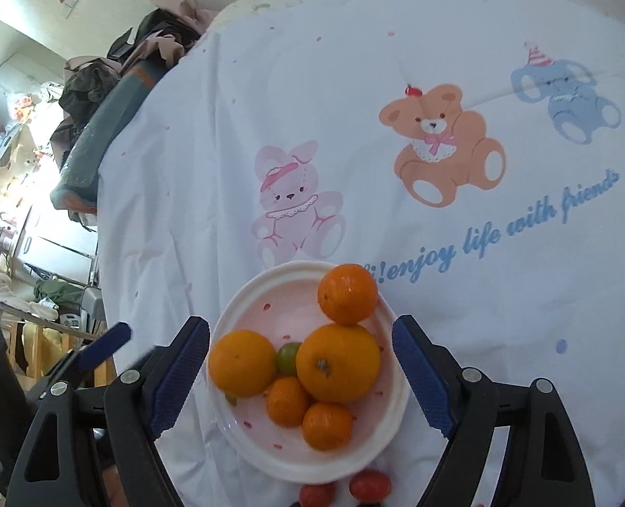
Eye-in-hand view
* **pixel of the small green fruit:** (288, 358)
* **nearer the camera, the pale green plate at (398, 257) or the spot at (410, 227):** Not in the image.
* **the spot at (368, 194) to the spot at (480, 60) dist:** 213mm.
* **camera range to the spot at (132, 293):** 380mm.
* **depth of the white bowl at (262, 302):** 273mm.
